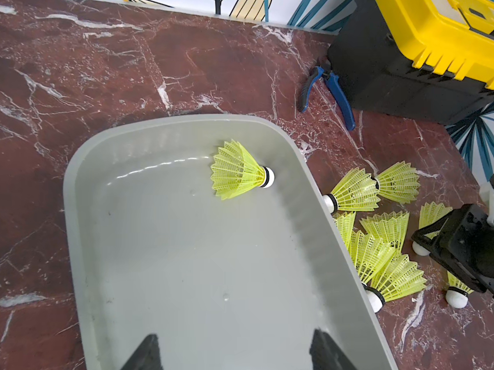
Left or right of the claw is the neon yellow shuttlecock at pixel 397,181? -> right
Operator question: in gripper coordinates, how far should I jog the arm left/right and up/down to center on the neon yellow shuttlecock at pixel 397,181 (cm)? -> right by 25.4cm, then down by 9.9cm
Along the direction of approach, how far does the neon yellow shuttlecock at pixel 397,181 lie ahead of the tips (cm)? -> 33.0cm
